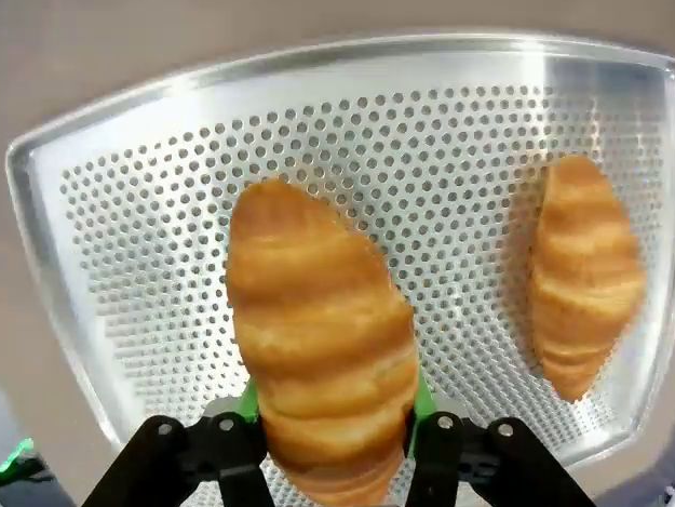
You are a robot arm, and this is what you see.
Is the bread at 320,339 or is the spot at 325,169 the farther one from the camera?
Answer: The more distant is the spot at 325,169.
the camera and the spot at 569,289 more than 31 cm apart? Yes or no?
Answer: No
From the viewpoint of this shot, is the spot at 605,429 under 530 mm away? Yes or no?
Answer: Yes
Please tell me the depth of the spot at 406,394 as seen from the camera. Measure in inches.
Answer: Approximately 4.3 in.
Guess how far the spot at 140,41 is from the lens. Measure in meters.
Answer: It's 0.150 m away.
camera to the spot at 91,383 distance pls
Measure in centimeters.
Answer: It's about 20.0 cm away.
